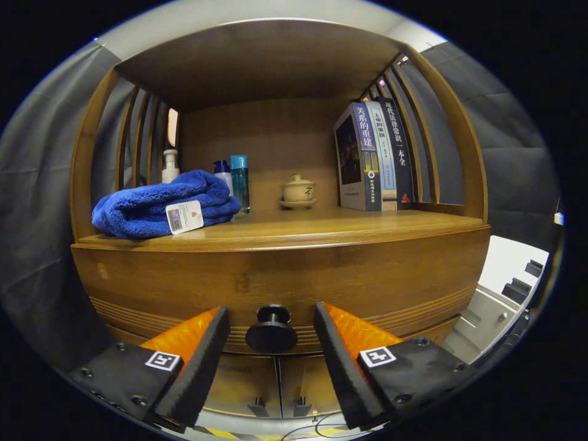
Operator: Is the small lidded cup at (298, 191) or the folded blue towel at (162, 211) the nearer one?
Robot: The folded blue towel, by the look of it.
Operator: Could you work out the distance between the point at (238, 86) and the small lidded cup at (298, 191)?
Robot: I get 37.1 centimeters.
Operator: How distant is the folded blue towel at (162, 211) from the point at (261, 212)?
Robot: Roughly 26.4 centimeters.
